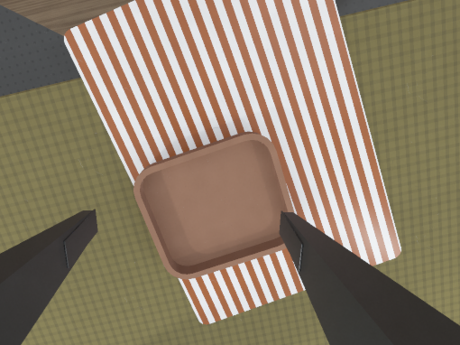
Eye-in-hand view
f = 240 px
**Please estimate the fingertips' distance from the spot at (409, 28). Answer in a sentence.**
The fingertips are 0.296 m from the spot at (409, 28).

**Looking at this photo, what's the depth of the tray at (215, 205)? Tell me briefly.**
0.268 m.

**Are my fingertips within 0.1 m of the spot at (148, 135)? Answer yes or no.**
no

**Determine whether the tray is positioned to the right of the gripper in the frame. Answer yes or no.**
yes

